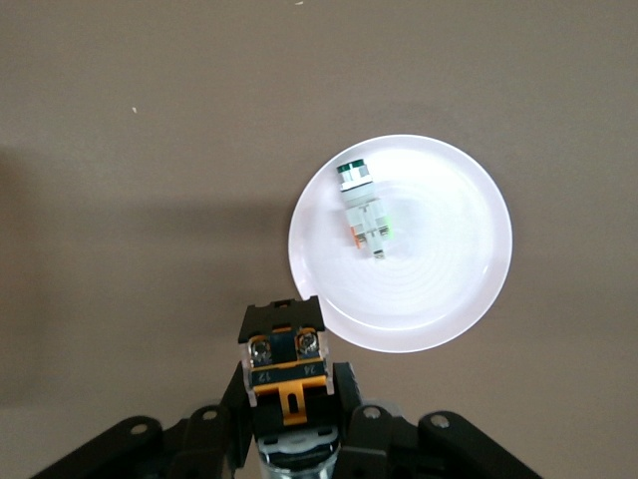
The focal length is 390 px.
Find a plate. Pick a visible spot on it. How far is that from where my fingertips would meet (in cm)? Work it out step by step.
Where the fingertips would meet: pixel (295, 381), depth ≈ 16.4 cm
Plate: pixel (409, 301), depth ≈ 34.4 cm
Forward = object depth − fingertip depth = 34.4 − 16.4 = 18.0 cm
Right of the fingertips ≈ 8.9 cm
Down from the fingertips ≈ -0.6 cm
Straight-line distance = √(forward² + right² + down²) = √(18.0² + 8.9² + (-0.6)²) = 20.1 cm
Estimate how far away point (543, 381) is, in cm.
35.0
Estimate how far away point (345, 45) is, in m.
0.32
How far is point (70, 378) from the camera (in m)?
0.38
